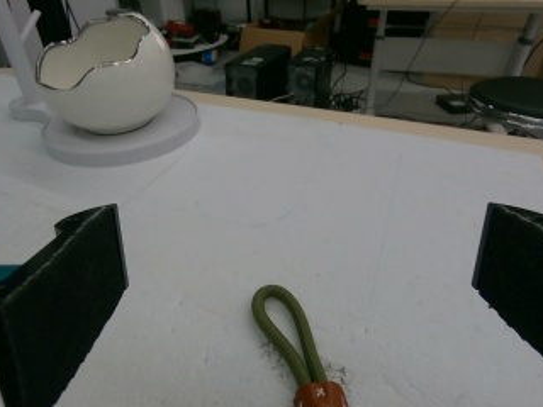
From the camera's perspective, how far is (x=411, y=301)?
0.22 metres

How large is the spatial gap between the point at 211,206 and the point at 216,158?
77mm

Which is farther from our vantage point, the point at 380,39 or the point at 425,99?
the point at 425,99

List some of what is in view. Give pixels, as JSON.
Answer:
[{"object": "orange-brown tag", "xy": [319, 395]}]

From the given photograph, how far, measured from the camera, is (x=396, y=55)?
5.632 feet

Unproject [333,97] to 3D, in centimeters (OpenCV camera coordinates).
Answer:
(33.8, -58.3, 203.7)

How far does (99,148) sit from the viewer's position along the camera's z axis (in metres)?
0.35

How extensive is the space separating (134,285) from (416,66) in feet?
6.03

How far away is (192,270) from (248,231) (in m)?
0.05

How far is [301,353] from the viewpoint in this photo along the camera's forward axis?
0.641 feet

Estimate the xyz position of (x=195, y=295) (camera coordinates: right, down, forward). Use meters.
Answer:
(-0.046, 0.057, 0.225)

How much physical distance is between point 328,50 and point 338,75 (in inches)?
22.75

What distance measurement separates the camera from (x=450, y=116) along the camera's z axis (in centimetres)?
197.9

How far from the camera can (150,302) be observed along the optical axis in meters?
0.22

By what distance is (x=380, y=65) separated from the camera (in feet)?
5.71

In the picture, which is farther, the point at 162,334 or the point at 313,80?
the point at 313,80

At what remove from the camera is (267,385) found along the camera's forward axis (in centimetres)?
18.1

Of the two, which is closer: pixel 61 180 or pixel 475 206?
pixel 475 206
